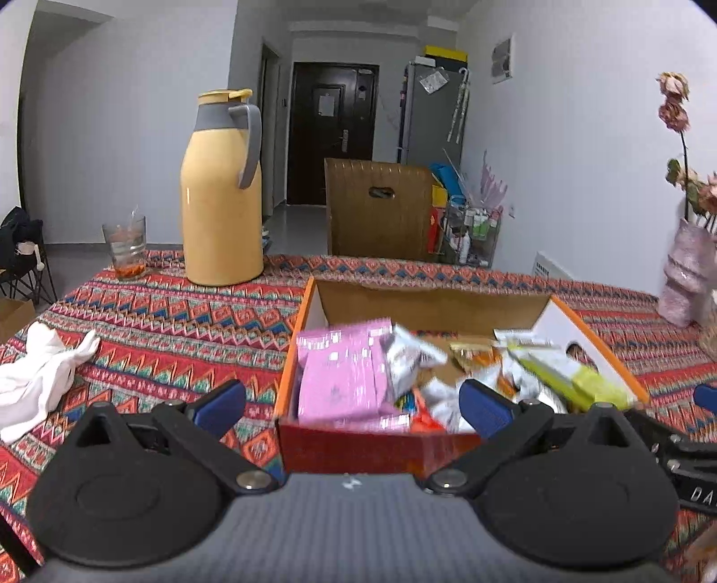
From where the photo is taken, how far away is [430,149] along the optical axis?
108.46 inches

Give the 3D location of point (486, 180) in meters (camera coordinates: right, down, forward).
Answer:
(0.958, -0.853, 2.176)

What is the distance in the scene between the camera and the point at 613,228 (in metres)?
0.918

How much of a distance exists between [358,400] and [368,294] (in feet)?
0.673

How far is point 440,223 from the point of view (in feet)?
6.893

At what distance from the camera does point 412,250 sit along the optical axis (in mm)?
1207

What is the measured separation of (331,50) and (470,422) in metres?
5.027

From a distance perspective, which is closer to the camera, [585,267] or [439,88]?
[585,267]

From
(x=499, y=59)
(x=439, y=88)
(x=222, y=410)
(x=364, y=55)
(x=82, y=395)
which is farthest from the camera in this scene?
(x=364, y=55)

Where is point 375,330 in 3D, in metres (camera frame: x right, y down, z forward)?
(0.017, 0.024, 0.256)

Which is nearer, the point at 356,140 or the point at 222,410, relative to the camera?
the point at 222,410

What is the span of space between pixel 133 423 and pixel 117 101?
3354 mm

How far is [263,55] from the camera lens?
9.376 ft

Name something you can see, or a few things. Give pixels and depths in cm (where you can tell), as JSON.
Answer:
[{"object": "glass", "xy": [126, 247]}, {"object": "yellow thermos jug", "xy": [222, 189], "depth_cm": 45.0}, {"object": "white cloth", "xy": [41, 377]}]

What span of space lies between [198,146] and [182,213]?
11.3 centimetres

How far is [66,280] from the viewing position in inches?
81.46

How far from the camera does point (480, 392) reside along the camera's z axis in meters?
0.121

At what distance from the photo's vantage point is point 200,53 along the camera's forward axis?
1944 millimetres
